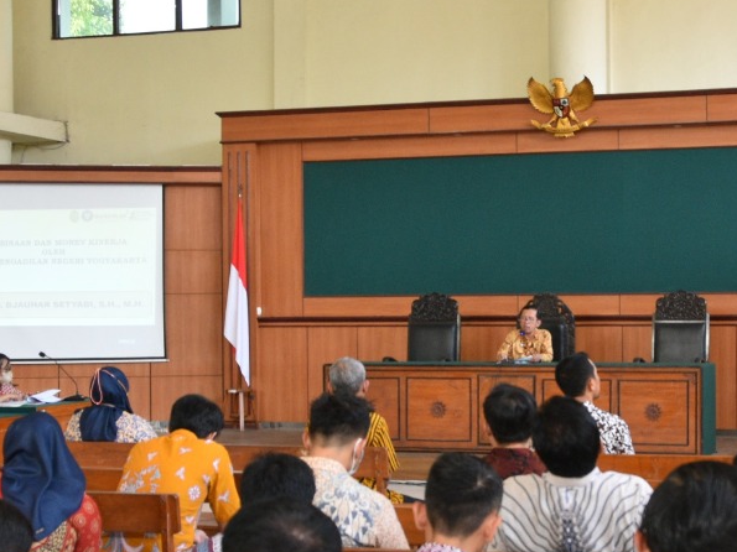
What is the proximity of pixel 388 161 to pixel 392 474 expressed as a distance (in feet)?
14.3

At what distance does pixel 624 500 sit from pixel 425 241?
7885mm

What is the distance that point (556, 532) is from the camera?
320 centimetres

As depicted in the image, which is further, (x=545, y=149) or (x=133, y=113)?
(x=133, y=113)

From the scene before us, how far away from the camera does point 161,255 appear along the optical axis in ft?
40.2

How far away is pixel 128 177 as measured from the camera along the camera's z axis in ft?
40.2

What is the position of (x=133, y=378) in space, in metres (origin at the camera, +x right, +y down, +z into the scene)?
(-2.08, 0.92, 12.31)

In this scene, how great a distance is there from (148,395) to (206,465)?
813 cm

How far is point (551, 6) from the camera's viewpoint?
1198cm

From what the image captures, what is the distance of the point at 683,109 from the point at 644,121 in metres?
0.32

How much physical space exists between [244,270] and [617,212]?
3.18m

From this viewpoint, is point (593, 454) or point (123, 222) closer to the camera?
point (593, 454)

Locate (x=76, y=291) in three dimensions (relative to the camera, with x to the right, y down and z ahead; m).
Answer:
(-2.57, 0.15, 12.31)

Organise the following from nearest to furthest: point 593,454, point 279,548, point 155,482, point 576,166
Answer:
point 279,548
point 593,454
point 155,482
point 576,166

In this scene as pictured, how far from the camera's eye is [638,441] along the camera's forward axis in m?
8.79

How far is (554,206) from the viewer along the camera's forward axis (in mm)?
10679

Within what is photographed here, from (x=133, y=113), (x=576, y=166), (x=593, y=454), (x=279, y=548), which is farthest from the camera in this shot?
(x=133, y=113)

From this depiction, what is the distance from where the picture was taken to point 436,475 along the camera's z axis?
2.46 meters

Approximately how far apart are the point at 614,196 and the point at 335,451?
24.3 ft

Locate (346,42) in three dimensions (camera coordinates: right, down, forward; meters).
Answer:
(-0.20, -2.26, 13.26)

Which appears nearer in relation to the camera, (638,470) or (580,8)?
(638,470)

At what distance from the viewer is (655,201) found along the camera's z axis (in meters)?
10.4

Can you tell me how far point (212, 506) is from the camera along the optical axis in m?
4.42
